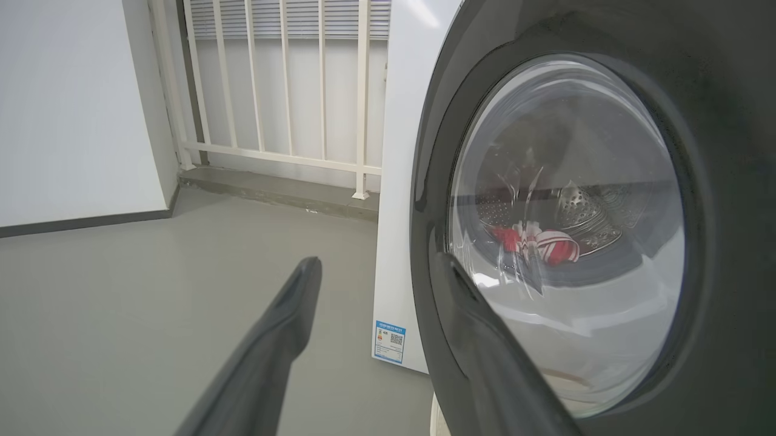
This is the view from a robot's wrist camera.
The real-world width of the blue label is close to 64mm.
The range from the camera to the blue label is 589mm.
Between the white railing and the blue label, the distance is 1053mm.
